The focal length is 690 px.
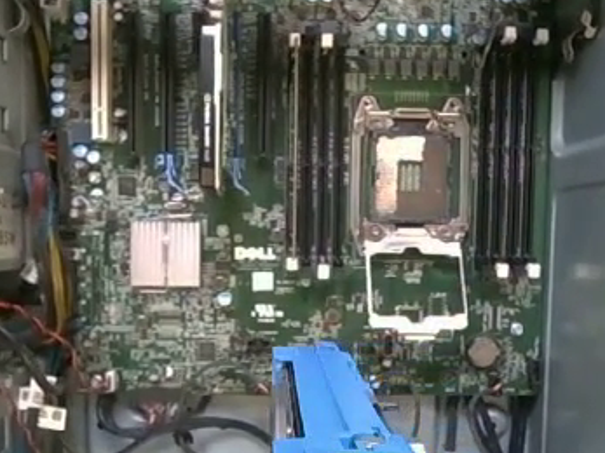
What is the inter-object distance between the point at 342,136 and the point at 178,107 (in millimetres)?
109

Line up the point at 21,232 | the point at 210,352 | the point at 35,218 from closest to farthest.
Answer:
the point at 35,218 → the point at 21,232 → the point at 210,352

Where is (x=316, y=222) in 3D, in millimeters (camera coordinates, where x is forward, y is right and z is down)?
(462, 9, -2)

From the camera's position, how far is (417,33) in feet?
1.543

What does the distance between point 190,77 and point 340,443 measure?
1.236 ft

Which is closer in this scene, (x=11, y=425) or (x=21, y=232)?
(x=11, y=425)

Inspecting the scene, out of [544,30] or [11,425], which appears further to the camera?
[544,30]

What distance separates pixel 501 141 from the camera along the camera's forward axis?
47.3cm

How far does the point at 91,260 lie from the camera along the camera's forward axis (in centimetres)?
45.2

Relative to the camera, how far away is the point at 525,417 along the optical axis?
48.4 cm

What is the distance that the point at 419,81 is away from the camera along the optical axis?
473 mm

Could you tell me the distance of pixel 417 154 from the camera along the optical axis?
0.471 meters

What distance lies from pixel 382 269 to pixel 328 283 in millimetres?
38

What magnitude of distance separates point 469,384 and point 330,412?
0.357 m

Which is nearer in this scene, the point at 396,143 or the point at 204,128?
the point at 204,128

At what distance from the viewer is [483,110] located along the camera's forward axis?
475 millimetres

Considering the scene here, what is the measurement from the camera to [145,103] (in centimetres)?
45.6

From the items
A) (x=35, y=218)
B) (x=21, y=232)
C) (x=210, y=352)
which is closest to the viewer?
(x=35, y=218)

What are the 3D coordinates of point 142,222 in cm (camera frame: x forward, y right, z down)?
(44.7, -10.4, -0.2)

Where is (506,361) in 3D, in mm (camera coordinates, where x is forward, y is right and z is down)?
(472, 139, 93)

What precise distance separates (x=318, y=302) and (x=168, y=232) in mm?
109

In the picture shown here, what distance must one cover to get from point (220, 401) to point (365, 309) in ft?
0.386

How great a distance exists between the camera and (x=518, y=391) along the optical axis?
47.2cm
